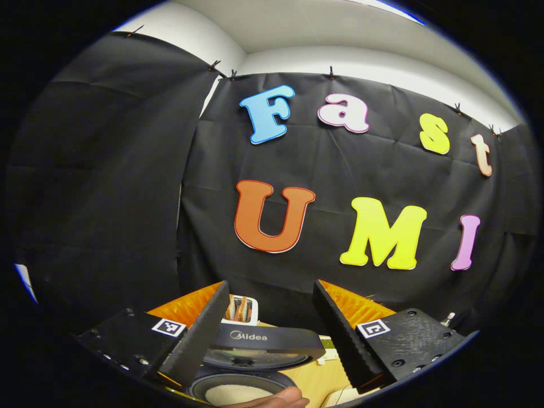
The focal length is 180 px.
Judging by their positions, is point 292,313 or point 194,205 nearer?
point 292,313

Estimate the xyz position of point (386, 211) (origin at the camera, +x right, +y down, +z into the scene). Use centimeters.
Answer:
(41.2, 3.0, 55.7)

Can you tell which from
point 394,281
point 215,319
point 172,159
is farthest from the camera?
point 172,159

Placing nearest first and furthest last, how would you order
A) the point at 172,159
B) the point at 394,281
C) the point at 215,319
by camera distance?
the point at 215,319
the point at 394,281
the point at 172,159

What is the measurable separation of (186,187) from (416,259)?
40.90 inches

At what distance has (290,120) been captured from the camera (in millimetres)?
682

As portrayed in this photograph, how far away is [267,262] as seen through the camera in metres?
0.653

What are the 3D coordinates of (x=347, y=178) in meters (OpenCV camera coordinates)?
(0.272, -0.104, 0.605)

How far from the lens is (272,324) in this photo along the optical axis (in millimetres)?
627

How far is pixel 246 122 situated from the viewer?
744 mm

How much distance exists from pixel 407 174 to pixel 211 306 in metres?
0.738

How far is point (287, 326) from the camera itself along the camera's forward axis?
2.003 ft

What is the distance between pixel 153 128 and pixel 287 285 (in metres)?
0.905

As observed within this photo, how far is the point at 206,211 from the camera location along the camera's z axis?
2.426 feet

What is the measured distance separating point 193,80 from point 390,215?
1.140 metres

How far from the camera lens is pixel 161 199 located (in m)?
0.666

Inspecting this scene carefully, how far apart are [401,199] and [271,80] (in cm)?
88.3

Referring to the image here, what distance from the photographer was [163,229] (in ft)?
2.236

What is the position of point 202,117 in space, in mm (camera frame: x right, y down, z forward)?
(-362, -509, 785)

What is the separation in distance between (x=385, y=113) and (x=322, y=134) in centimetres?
32.9

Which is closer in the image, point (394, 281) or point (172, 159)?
point (394, 281)

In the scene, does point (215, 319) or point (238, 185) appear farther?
point (238, 185)

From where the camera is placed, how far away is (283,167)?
673 mm
